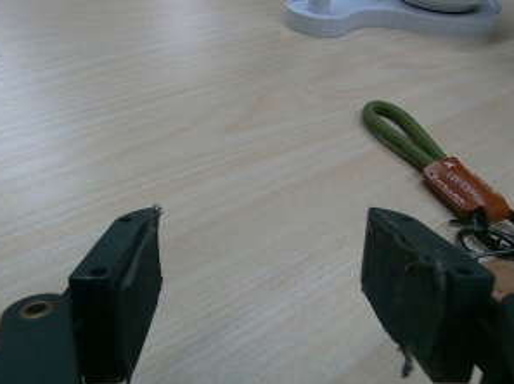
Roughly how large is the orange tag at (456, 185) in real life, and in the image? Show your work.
True size ≈ 4.1 cm
Endpoints: (431, 163), (496, 220)
Size in pixels = √((496 - 431)² + (220 - 163)²) = 86 px
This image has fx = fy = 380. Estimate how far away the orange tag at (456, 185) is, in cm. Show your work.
Distance = focal length · true size / size in pixels = 380 · 4.1 / 86 = 18.1 cm
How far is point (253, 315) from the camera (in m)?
0.137
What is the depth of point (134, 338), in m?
0.076
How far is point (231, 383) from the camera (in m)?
0.120
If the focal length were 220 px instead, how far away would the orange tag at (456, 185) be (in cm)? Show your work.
Distance = focal length · true size / size in pixels = 220 · 4.1 / 86 = 10.5 cm
